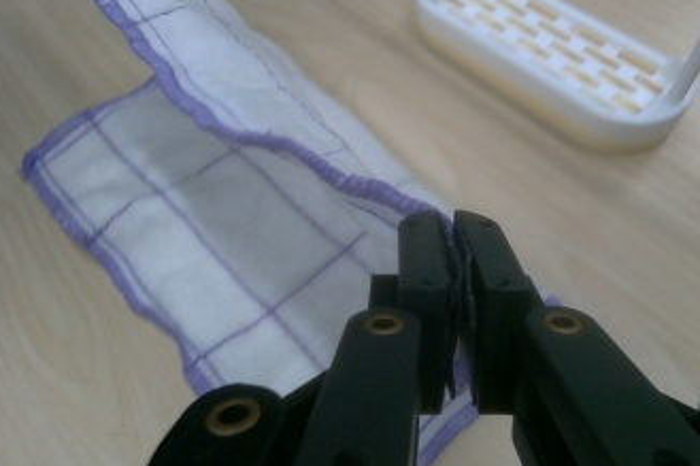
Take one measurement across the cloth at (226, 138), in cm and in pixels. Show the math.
Real size ≈ 15.3 cm
Opposite edges: (106, 269), (293, 66)
Size in the image = √((293 - 106)² + (269 - 66)²) = 276 px
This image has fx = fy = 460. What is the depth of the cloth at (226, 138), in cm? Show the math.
Depth = focal length × real size / size in the image = 460 × 15.3 / 276 = 25.5 cm
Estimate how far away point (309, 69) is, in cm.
28.1
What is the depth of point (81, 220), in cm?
24.3
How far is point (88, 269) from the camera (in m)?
0.23
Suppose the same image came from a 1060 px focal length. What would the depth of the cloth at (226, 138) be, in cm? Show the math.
Depth = focal length × real size / size in the image = 1060 × 15.3 / 276 = 58.8 cm
